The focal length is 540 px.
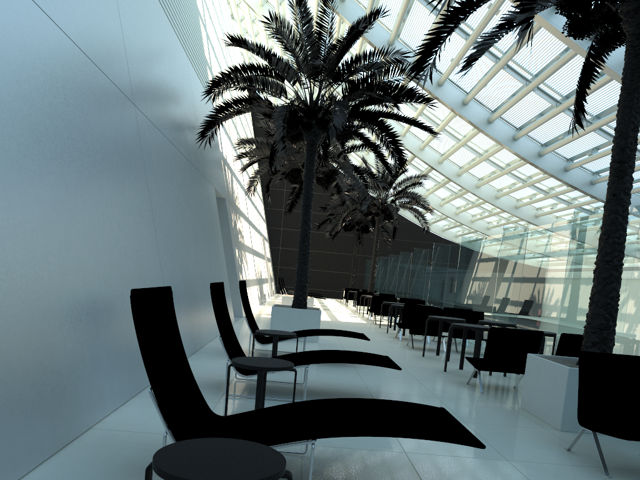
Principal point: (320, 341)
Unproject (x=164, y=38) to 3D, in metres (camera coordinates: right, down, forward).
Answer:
(-2.63, -5.14, 9.24)

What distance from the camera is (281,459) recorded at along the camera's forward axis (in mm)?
2350

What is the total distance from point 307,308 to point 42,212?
8022 mm

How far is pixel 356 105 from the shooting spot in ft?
35.5

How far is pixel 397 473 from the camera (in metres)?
3.80

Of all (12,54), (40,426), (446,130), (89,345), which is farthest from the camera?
(446,130)

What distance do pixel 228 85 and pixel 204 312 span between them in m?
4.05

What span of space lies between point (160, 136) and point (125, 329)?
12.8 feet

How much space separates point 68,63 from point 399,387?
4.92 metres

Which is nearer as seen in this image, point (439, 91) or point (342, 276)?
point (439, 91)

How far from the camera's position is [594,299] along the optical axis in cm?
585

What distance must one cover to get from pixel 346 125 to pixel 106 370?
25.6 ft

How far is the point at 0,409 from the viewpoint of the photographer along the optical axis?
303 centimetres

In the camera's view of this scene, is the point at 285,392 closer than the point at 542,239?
Yes

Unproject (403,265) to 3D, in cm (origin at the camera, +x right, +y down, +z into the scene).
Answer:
(339, -307, 2216)

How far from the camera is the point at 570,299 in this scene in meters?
8.16

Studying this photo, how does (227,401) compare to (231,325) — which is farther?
(231,325)

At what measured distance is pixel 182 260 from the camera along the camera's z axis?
8262 millimetres

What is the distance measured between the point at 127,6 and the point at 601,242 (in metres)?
6.51

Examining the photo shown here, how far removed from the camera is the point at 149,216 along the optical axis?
6735mm

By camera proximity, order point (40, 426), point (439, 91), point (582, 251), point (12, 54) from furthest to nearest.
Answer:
point (439, 91), point (582, 251), point (12, 54), point (40, 426)

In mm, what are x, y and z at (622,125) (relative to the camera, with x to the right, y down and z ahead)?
(3139, -2238, 5660)

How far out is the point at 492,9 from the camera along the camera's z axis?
1196cm
